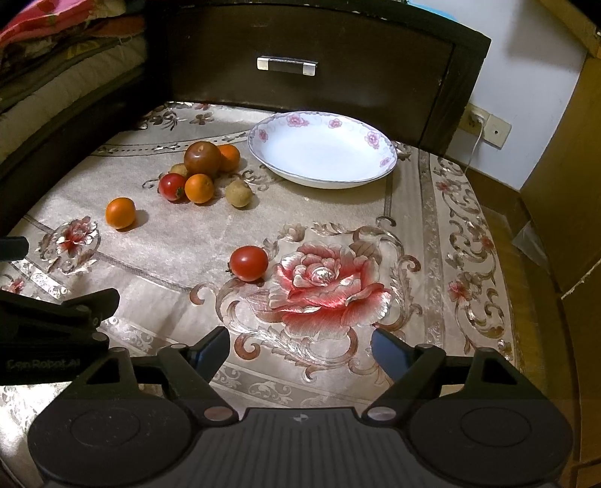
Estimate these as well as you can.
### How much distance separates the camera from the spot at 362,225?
10.7 inches from the camera.

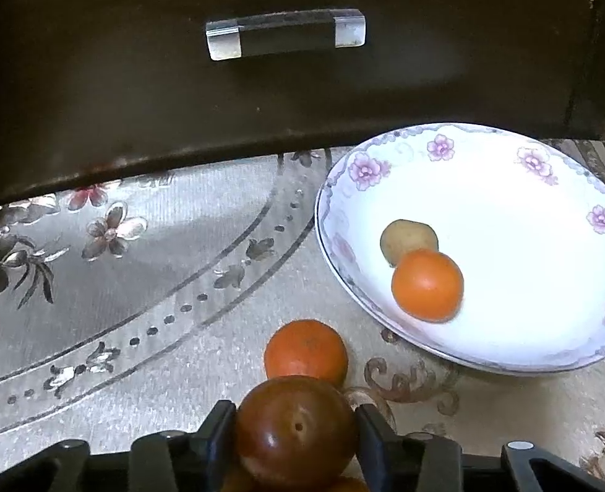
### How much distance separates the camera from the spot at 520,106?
12.0 inches from the camera.

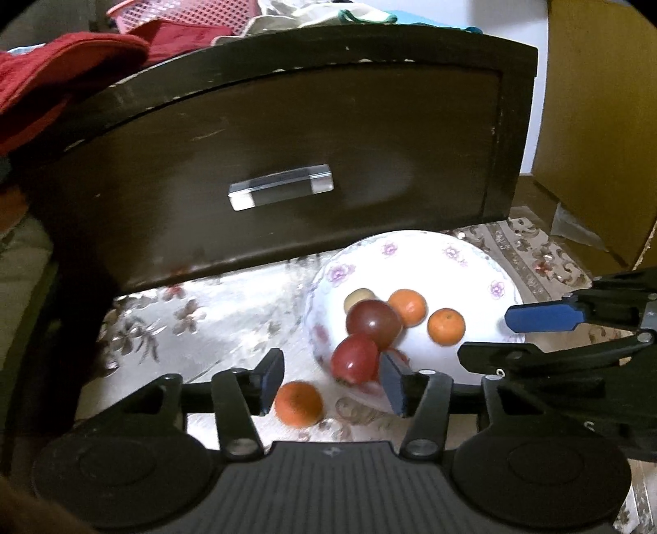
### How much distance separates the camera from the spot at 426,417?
2.8 inches from the camera.

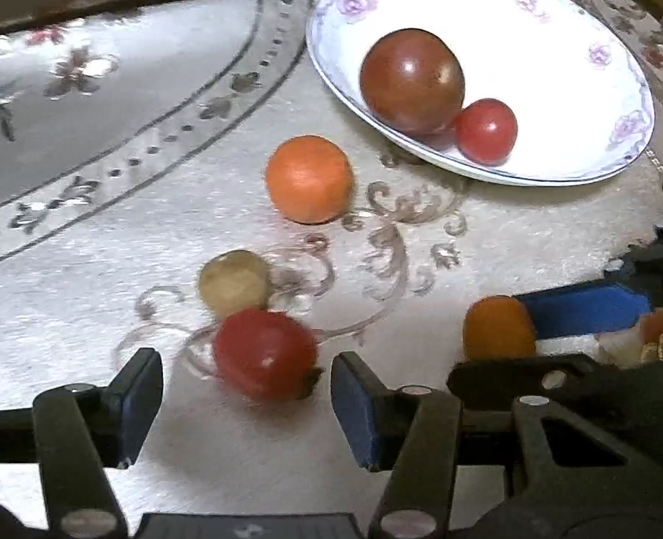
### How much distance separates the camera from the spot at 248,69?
10.6 inches from the camera.

